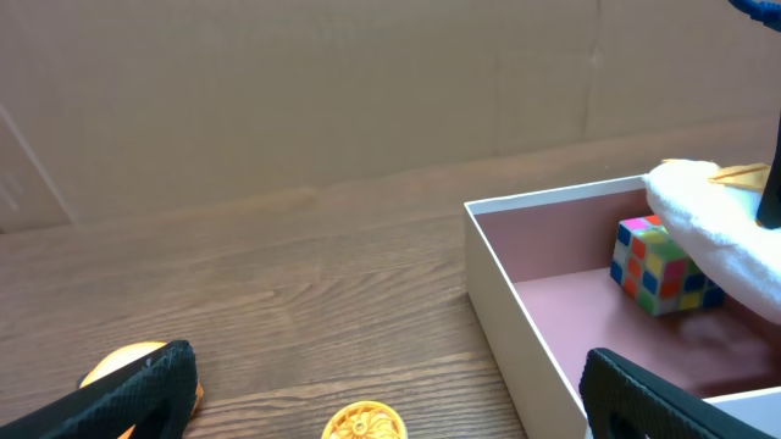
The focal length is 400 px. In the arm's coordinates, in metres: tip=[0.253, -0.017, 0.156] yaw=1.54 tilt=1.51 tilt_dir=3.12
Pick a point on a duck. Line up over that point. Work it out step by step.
Duck: at (721, 232)
Going straight down, the gripper lands: below the picture
Offset right in the picture ≈ 0.168 m
Offset up in the picture ≈ 0.107 m
Picture right, in the arm's axes = (cos(yaw), sin(yaw)) = (cos(1.54), sin(1.54)) = (0.031, 1.000)
Picture up, in the arm's axes = (-sin(yaw), cos(yaw)) = (-1.000, 0.031)
Move = offset right * picture right + offset up * picture up = 0.168 * (0.031, 1.000) + 0.107 * (-1.000, 0.031) = (-0.102, 0.171) m
New position = tip + move = (0.253, -0.017) + (-0.102, 0.171) = (0.151, 0.154) m
Length of the move = sqrt((-0.102)^2 + 0.171^2) = 0.199 m
Already lined up (within 0.02 m)? 0.199 >= 0.02, so no
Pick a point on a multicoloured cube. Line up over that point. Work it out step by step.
Multicoloured cube: at (660, 265)
Going straight down, the gripper lands: below the picture
Offset right in the picture ≈ 0.186 m
Offset up in the picture ≈ 0.167 m
Picture right, in the arm's axes = (cos(yaw), sin(yaw)) = (cos(1.54), sin(1.54)) = (0.031, 1.000)
Picture up, in the arm's axes = (-sin(yaw), cos(yaw)) = (-1.000, 0.031)
Move = offset right * picture right + offset up * picture up = 0.186 * (0.031, 1.000) + 0.167 * (-1.000, 0.031) = (-0.161, 0.191) m
New position = tip + move = (0.253, -0.017) + (-0.161, 0.191) = (0.092, 0.174) m
Length of the move = sqrt((-0.161)^2 + 0.191^2) = 0.250 m
Already lined up (within 0.02 m)? 0.250 >= 0.02, so no
